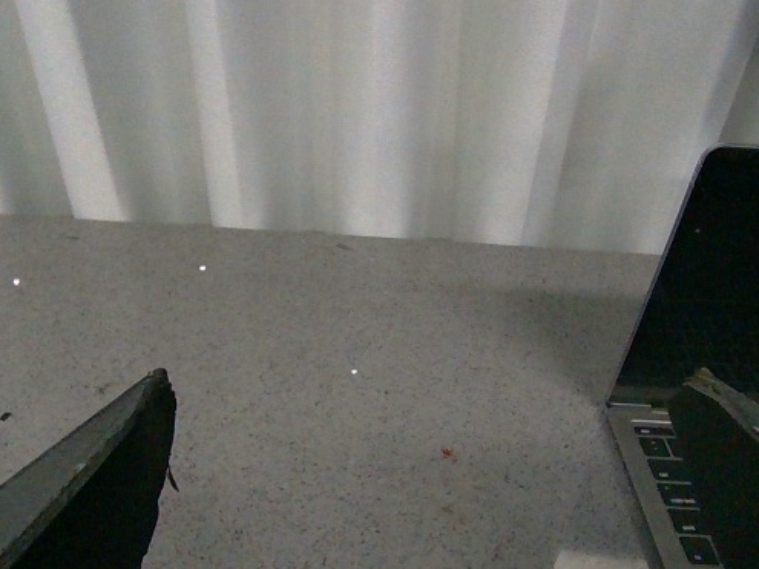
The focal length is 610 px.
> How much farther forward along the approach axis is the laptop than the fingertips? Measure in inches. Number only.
8.9
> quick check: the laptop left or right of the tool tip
right
